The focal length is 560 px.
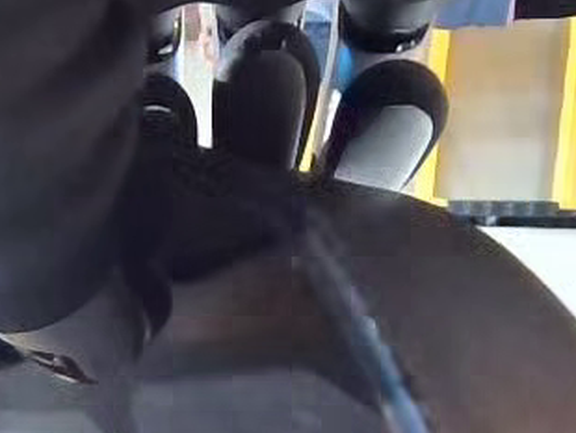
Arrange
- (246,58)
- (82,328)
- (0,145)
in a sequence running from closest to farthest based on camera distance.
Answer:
(0,145) < (82,328) < (246,58)

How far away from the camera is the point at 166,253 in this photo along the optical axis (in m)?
0.09

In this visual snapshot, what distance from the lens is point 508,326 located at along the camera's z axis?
0.08 m

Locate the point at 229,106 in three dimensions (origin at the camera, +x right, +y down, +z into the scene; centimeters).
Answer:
(-1.1, -2.0, 11.2)

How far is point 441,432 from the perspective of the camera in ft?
0.23

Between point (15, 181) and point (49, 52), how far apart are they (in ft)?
0.04

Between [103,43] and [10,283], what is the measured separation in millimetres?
28

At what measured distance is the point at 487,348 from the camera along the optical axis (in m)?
0.08

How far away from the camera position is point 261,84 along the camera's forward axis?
0.11 m

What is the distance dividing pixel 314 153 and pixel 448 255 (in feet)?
0.17

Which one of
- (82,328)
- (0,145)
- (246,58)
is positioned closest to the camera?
(0,145)

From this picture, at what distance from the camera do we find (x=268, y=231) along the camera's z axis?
0.276 feet

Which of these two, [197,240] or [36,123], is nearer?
[36,123]

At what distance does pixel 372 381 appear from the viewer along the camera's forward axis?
0.254 ft

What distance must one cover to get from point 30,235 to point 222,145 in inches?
2.51

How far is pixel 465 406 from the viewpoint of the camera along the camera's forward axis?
0.239ft

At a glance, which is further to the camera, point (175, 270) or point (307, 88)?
point (307, 88)

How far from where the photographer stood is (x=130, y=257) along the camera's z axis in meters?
0.08

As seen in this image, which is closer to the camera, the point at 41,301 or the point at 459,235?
the point at 41,301

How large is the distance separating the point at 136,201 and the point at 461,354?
0.05 metres

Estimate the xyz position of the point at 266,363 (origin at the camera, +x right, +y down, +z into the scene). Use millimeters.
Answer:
(-3, 24, 91)

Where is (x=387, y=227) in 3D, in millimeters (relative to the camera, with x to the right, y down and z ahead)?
(13, 2, 86)

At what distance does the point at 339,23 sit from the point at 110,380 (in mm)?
77
